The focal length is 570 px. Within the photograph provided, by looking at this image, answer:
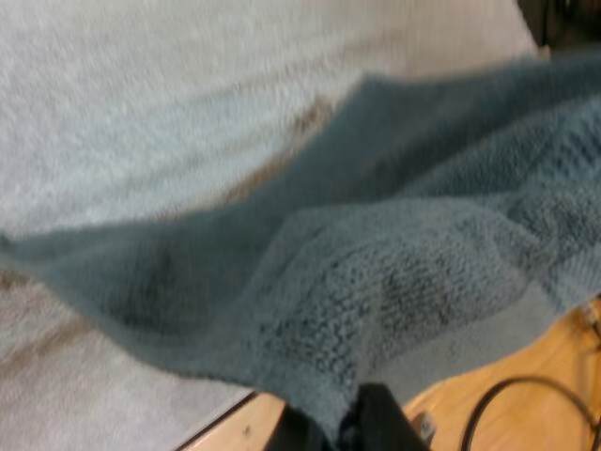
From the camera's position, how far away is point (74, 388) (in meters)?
0.36

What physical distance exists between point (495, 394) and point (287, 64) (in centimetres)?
34.9

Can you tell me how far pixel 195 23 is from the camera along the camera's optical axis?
16.10 inches

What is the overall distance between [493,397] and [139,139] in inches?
15.16

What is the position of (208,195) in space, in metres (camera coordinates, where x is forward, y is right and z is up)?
(0.405, -0.074, 0.028)

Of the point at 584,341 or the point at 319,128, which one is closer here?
the point at 319,128

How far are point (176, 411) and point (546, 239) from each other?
0.962ft

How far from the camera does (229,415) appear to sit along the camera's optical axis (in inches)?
15.76

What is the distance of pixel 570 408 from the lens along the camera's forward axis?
1.924ft

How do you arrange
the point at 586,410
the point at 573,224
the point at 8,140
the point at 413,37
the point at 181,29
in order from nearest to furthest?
the point at 573,224
the point at 8,140
the point at 181,29
the point at 413,37
the point at 586,410

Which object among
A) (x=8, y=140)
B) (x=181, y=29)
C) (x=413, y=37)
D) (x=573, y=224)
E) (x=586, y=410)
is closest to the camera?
(x=573, y=224)

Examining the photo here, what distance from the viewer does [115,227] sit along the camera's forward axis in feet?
1.18

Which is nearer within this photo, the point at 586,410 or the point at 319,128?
the point at 319,128

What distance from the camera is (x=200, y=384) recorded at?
15.49 inches

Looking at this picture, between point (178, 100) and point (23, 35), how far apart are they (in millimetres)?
100

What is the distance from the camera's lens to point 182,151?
1.306 feet

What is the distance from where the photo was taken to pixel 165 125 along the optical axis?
1.290 feet

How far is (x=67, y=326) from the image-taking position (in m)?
0.36

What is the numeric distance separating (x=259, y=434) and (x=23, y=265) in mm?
206

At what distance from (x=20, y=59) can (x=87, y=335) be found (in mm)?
175

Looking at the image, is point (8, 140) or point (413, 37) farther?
point (413, 37)

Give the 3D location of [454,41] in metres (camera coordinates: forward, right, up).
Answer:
(0.533, 0.131, 0.180)

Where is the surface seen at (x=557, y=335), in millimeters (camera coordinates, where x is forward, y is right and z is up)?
(583, 247, -101)
